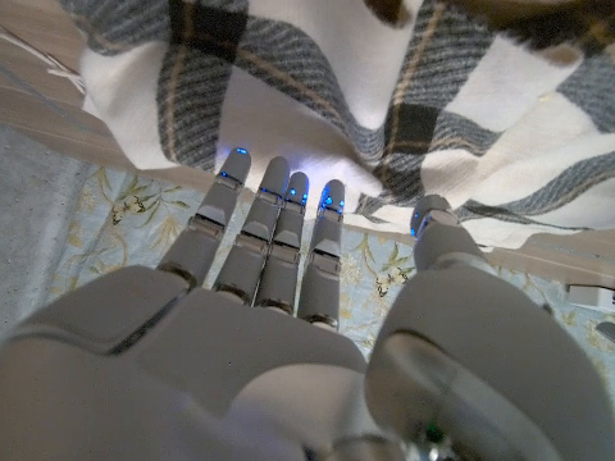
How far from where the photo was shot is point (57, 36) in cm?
24.1

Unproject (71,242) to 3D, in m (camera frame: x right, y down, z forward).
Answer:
(-0.577, 0.028, 0.675)

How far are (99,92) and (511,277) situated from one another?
88.8 cm

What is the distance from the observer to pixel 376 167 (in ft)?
0.727

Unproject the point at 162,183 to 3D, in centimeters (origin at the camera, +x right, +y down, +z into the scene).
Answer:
(-36.6, -10.8, 70.9)

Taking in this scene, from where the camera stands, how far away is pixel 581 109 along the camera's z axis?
18.0 centimetres

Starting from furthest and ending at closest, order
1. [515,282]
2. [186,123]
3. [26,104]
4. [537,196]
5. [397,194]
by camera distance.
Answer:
[515,282], [26,104], [537,196], [397,194], [186,123]

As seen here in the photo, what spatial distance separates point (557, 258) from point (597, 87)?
1.653ft

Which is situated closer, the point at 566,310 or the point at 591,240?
the point at 591,240

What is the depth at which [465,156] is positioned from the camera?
22.5cm

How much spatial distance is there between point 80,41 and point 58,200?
1.994 feet

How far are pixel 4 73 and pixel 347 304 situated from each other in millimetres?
677

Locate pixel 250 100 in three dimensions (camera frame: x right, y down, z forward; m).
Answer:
(-0.035, -0.073, 0.175)

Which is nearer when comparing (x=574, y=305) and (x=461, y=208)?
(x=461, y=208)

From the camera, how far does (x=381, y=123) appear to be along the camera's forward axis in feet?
0.602

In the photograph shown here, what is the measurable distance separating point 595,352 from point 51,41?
3.821ft

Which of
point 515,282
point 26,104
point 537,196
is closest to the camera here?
point 537,196

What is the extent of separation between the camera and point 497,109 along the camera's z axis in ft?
0.611

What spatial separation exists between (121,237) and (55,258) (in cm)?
16.0

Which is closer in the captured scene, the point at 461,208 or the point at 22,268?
the point at 461,208

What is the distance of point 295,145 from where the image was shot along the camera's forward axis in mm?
191

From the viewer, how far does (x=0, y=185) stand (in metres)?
0.544

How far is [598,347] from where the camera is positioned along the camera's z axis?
2.448 feet
